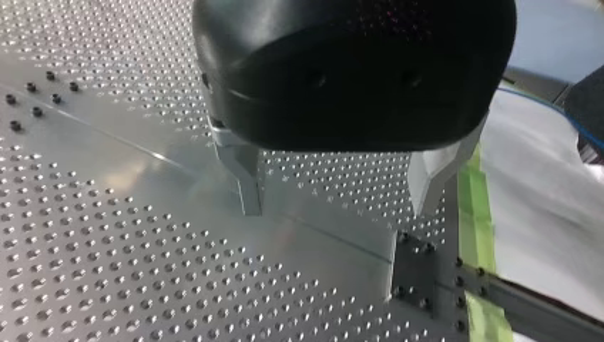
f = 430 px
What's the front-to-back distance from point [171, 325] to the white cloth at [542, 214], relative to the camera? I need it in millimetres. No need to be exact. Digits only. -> 321
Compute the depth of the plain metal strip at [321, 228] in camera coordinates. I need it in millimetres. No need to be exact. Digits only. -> 485
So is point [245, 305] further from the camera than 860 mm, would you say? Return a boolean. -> False
